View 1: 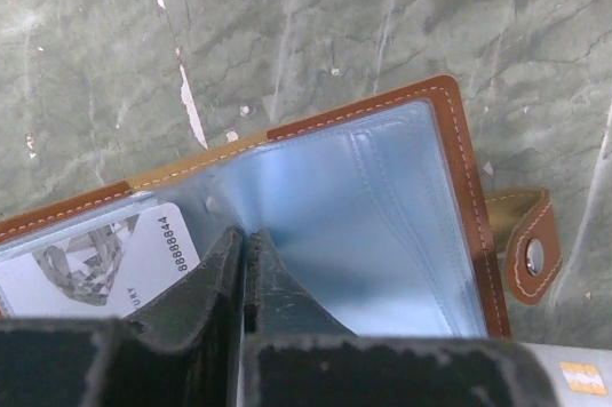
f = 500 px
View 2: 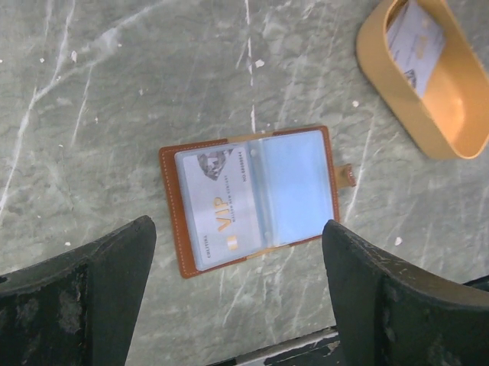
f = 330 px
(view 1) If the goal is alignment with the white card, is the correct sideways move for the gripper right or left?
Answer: left
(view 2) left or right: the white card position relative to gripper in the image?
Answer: right
